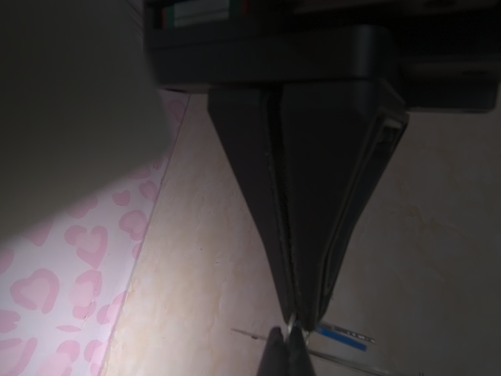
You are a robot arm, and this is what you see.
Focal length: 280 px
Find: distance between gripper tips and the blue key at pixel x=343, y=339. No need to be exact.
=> 232 millimetres
